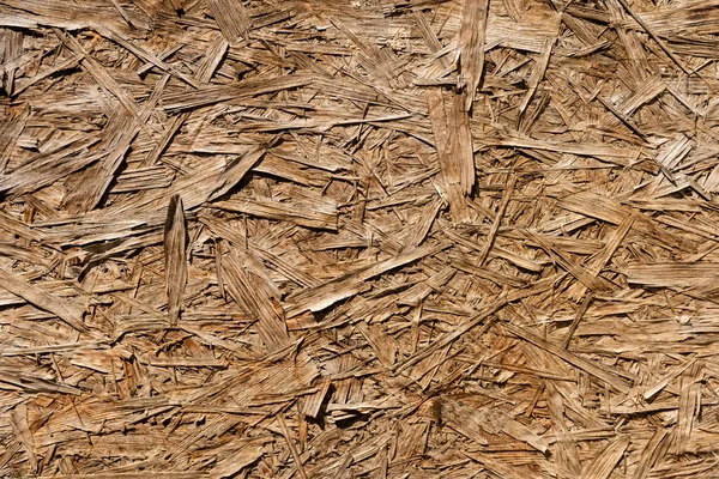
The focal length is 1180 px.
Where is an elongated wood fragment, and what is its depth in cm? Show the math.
Location: (175, 258)
Edges: (174, 326), (176, 195)
Size in pixels = sqrt((176 - 174)^2 + (326 - 195)^2) = 131 px
Physical size ≈ 5.0 cm
Distance = focal length * physical size / size in pixels = 1180 * 5.0 / 131 = 45.0 cm
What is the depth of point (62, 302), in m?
0.454
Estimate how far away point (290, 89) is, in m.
0.452
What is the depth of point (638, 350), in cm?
46.1
